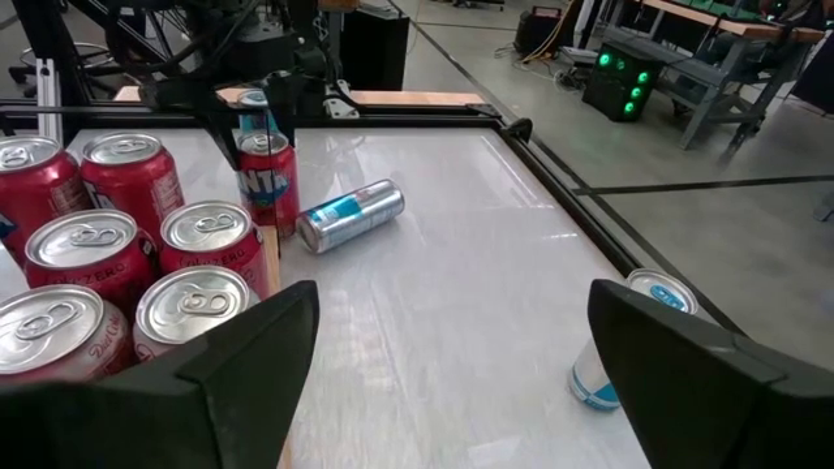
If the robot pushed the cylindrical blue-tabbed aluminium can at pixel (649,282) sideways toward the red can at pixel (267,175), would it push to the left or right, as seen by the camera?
left
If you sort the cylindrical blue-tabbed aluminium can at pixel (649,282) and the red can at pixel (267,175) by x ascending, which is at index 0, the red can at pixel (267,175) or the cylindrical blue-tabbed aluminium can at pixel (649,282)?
the red can
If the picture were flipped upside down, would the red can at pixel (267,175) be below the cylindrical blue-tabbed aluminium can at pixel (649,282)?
yes
